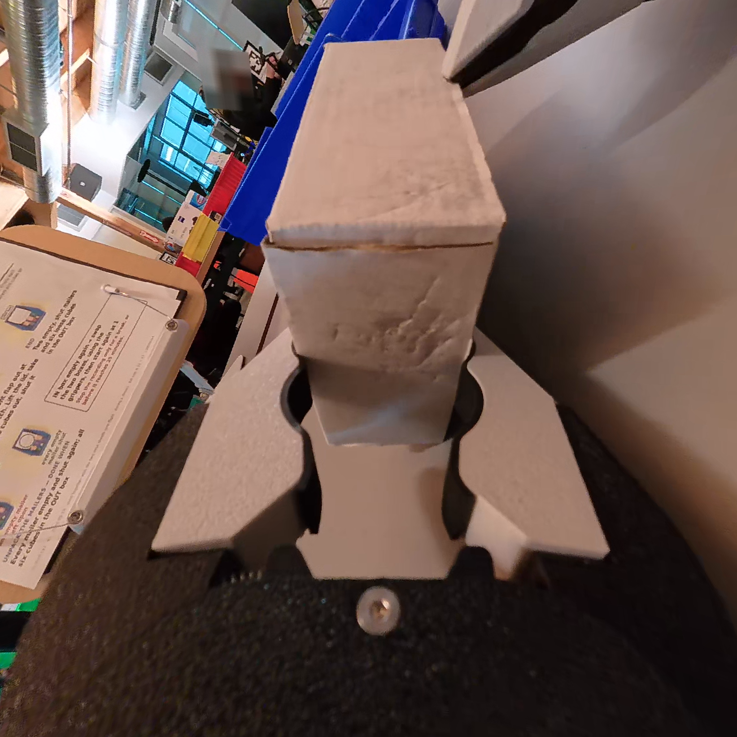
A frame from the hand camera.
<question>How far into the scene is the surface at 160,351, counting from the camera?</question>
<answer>about 37.1 cm</answer>
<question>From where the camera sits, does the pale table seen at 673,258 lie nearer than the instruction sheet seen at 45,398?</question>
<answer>yep</answer>
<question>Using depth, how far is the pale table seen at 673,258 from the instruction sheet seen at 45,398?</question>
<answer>about 47.9 cm</answer>
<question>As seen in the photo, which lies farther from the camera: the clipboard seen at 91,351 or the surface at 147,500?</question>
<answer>the clipboard seen at 91,351</answer>
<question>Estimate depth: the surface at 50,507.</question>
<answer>about 33.4 cm</answer>
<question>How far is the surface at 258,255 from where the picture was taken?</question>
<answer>about 482.3 cm</answer>
